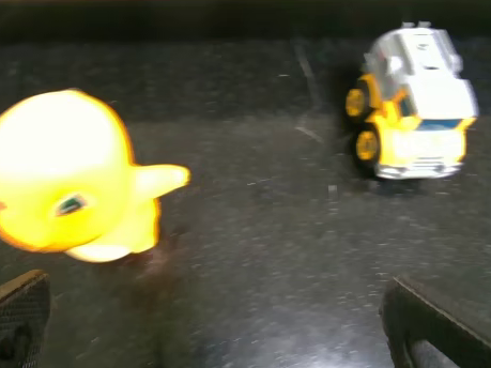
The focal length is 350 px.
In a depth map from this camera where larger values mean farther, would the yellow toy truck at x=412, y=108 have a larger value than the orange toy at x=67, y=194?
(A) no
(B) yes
(B)
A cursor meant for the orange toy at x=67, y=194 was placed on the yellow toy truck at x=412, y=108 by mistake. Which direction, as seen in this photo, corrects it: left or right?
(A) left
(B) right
(A)
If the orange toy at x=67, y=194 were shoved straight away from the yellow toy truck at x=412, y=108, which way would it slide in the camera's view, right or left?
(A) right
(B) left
(B)
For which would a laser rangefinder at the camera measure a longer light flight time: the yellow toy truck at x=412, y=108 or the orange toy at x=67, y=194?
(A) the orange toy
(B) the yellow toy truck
(B)
